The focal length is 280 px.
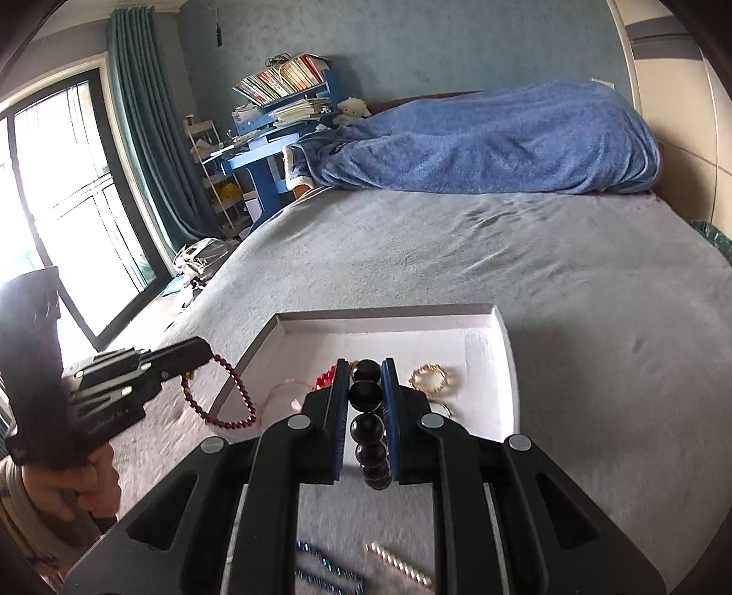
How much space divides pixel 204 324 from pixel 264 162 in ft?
5.665

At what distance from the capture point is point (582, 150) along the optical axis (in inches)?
21.39

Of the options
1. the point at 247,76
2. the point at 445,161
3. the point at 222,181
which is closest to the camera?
the point at 445,161

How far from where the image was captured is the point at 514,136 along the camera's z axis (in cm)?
70.4

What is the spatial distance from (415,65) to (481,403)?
1.732 meters

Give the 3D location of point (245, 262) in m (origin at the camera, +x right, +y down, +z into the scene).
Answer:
(-0.283, -0.094, 0.637)

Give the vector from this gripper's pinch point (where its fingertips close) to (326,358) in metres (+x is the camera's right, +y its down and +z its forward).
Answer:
(-0.045, 0.033, 0.208)

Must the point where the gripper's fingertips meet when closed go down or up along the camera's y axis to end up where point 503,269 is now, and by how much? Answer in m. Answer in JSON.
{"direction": "up", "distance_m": 0.086}

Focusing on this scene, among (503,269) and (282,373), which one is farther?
(503,269)

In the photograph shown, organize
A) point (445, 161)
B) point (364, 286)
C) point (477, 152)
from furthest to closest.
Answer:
point (445, 161), point (477, 152), point (364, 286)

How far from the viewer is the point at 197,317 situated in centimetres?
48.3

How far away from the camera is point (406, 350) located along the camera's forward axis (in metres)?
0.314

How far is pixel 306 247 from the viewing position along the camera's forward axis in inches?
25.34

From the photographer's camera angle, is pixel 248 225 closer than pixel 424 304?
No

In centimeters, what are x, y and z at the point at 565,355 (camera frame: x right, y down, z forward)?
(22.2, 6.0, 24.6)

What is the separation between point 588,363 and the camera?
0.740 feet

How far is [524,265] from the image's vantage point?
39.9 centimetres

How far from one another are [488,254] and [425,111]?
0.835 metres

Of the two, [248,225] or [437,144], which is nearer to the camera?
[437,144]

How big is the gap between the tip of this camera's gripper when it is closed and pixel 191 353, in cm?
12.0

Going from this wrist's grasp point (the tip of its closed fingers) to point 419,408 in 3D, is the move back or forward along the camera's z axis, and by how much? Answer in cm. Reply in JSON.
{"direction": "back", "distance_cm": 4.6}

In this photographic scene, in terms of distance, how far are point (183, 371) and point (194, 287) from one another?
58.71 inches

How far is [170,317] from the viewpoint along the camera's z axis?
4.240ft

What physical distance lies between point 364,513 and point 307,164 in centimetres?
105.2

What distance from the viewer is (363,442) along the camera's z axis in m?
0.098

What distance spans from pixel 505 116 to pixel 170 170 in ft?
6.480

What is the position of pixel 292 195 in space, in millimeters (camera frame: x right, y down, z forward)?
(-515, -768, 1920)
